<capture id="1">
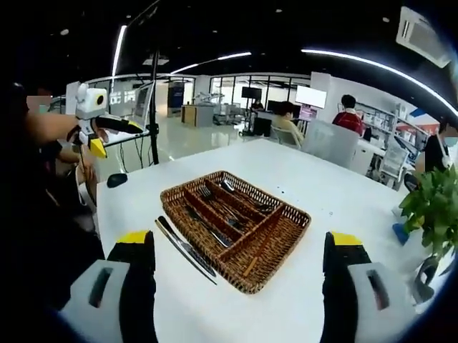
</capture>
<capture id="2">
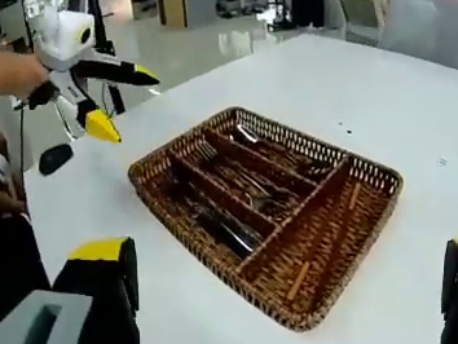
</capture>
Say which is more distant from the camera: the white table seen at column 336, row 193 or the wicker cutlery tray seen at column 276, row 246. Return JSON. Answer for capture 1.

{"value": "white table"}

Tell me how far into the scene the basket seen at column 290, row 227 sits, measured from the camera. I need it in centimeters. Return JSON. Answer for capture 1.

{"value_cm": 37.6}

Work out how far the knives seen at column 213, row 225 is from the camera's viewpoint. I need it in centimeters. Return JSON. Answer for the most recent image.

{"value_cm": 38.5}

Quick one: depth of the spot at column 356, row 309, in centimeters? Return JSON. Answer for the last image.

{"value_cm": 26.4}

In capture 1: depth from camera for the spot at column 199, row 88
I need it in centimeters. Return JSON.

{"value_cm": 612.2}

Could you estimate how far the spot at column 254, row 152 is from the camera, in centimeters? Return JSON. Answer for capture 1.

{"value_cm": 91.3}

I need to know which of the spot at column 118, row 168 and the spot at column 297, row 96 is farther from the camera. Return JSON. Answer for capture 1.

{"value": "spot at column 297, row 96"}

